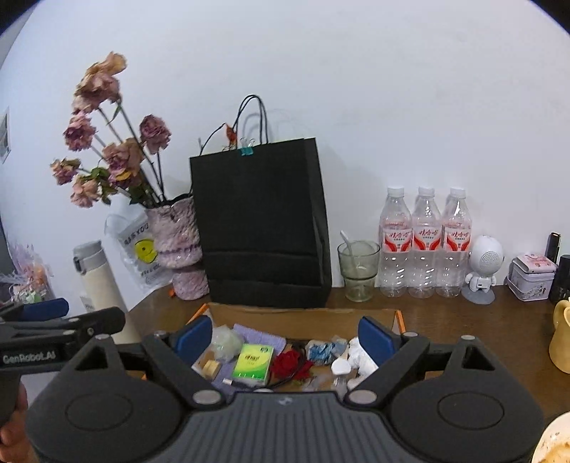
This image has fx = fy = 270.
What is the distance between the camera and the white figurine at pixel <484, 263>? about 410 mm
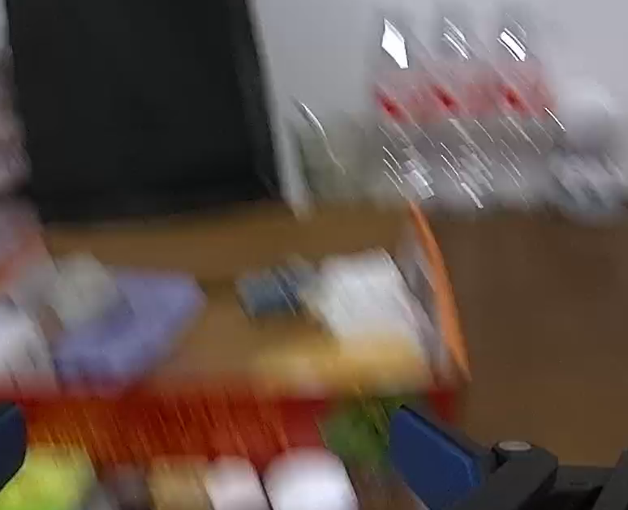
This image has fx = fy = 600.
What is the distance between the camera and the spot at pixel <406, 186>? about 647 mm
